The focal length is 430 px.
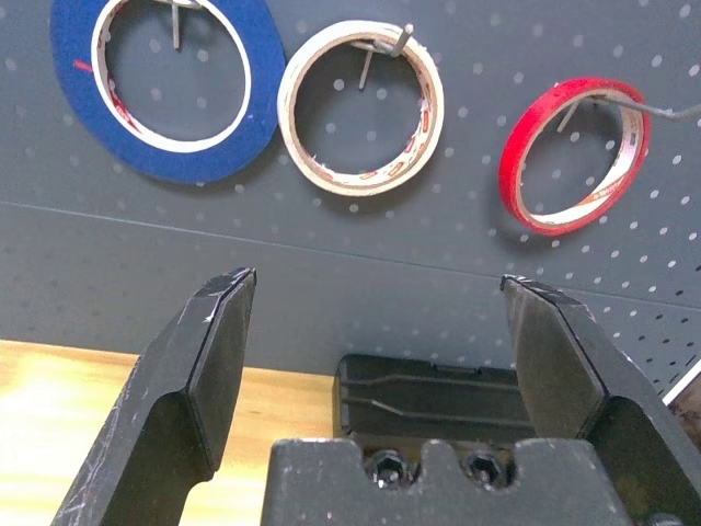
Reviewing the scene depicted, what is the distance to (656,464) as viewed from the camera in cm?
6.8

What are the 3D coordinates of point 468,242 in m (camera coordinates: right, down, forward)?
(0.088, -0.014, 0.297)

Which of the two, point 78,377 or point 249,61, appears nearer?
point 249,61

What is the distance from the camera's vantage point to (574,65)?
235 millimetres

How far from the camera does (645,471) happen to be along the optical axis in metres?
0.070

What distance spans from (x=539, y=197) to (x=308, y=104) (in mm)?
160

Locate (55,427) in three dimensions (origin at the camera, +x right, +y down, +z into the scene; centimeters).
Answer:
(-19.0, 10.9, 28.4)

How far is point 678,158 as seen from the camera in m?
0.268

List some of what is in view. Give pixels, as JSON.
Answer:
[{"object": "red ring", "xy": [572, 157]}]

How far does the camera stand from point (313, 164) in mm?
235

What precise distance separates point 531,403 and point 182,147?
0.219 m

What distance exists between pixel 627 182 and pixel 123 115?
292 mm

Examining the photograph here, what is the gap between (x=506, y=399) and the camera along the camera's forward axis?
1.120 feet

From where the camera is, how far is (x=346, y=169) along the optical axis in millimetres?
261

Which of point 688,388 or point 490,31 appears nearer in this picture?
point 490,31

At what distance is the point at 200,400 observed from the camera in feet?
0.262

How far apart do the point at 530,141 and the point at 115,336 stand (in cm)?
32.0

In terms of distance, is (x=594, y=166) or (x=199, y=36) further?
(x=594, y=166)
